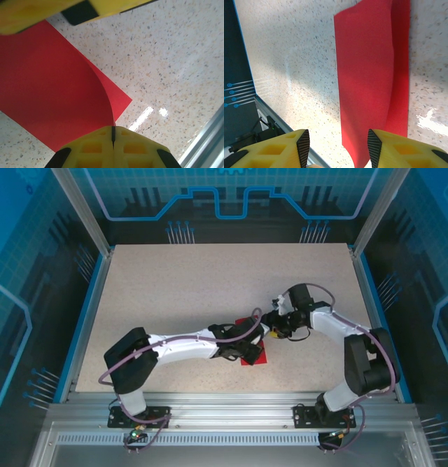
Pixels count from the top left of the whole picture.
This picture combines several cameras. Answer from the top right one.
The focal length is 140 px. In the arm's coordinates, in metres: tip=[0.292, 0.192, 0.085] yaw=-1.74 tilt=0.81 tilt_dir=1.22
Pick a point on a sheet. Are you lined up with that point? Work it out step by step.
Sheet: pixel (367, 70)
Going straight down, the gripper lands at: (391, 101)
Gap right in the picture ≈ -0.031 m
Gap up in the picture ≈ 0.028 m
Picture right, in the arm's axes = (cos(yaw), sin(yaw)) = (cos(-1.74), sin(-1.74)) = (-0.168, -0.986)
Picture up, in the arm's axes = (-sin(yaw), cos(yaw)) = (0.986, -0.168)
Move = gap right × picture right + gap up × picture up = -0.031 × (-0.168, -0.986) + 0.028 × (0.986, -0.168) = (0.033, 0.026) m
New position = tip + move = (0.292, 0.192) + (0.033, 0.026) = (0.325, 0.218) m
Length of the move = √(0.033² + 0.026²) = 0.042 m
Lined up (within 0.02 m)? 0.042 ≥ 0.02, so no
